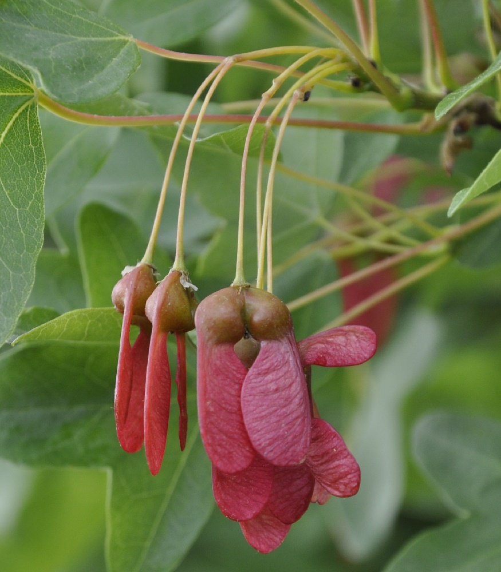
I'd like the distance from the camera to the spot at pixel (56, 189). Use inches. Approx. 6.4 inches
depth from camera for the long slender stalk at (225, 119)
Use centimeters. Approx. 14.2 centimeters
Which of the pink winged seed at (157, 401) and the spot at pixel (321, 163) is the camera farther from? The spot at pixel (321, 163)
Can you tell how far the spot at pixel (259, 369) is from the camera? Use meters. Approx. 0.116 meters
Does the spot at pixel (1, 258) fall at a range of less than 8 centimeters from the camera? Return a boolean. False
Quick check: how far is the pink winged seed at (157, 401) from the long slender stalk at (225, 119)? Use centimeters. Approx. 4.2 centimeters
